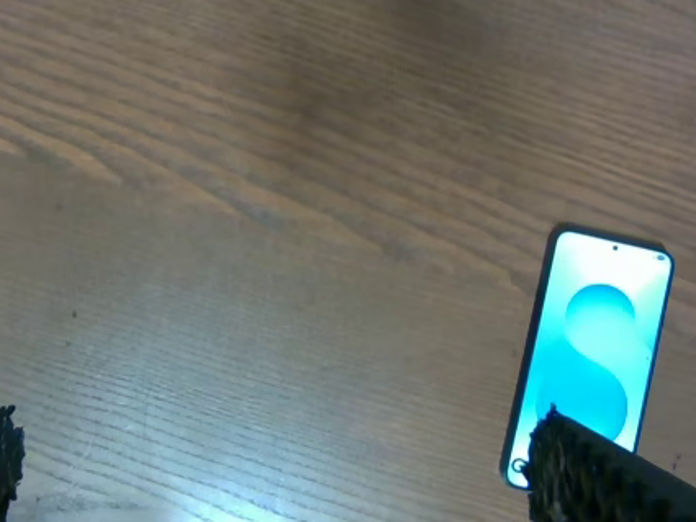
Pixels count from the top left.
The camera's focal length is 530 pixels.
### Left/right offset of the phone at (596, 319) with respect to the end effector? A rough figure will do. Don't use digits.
Right nineteen centimetres.

